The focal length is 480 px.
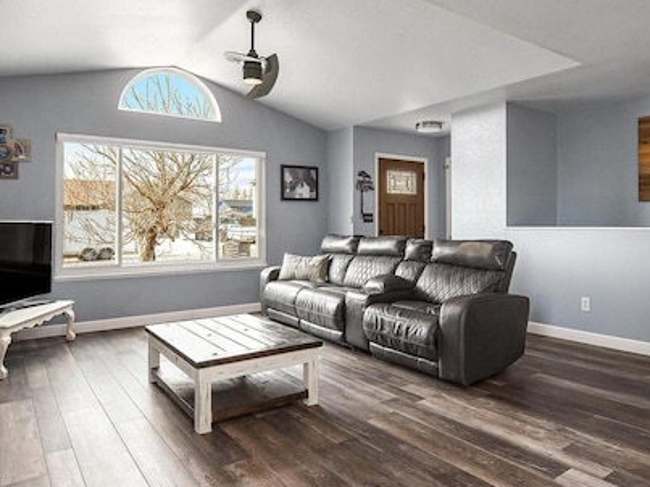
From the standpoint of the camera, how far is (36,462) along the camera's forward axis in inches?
97.5

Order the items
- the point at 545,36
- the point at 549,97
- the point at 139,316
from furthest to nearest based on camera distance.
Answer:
the point at 139,316
the point at 549,97
the point at 545,36

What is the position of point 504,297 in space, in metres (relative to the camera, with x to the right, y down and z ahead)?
(1.35, 0.40, 3.55)

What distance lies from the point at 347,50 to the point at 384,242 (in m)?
1.92

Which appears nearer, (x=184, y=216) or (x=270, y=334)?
(x=270, y=334)

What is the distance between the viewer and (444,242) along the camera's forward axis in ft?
14.1

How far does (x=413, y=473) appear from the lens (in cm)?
220

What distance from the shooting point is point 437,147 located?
24.7 feet

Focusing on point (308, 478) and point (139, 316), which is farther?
point (139, 316)

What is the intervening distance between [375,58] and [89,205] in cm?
346

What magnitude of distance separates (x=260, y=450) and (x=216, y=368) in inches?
20.3

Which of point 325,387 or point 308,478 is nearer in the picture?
point 308,478

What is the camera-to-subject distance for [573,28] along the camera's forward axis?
313cm

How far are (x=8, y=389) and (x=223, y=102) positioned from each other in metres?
3.94

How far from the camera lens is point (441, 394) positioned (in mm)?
3206

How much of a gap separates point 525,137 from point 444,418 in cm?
358

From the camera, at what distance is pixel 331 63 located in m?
4.87

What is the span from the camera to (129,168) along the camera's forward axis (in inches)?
224

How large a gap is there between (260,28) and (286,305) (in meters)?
2.72

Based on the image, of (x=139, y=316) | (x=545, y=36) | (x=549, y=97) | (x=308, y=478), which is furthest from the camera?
(x=139, y=316)

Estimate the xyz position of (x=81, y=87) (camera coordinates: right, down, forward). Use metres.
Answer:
(-2.59, -1.67, 5.34)

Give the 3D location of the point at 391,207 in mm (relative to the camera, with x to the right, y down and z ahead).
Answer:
(985, -537, 7011)

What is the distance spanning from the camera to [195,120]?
5.99 meters
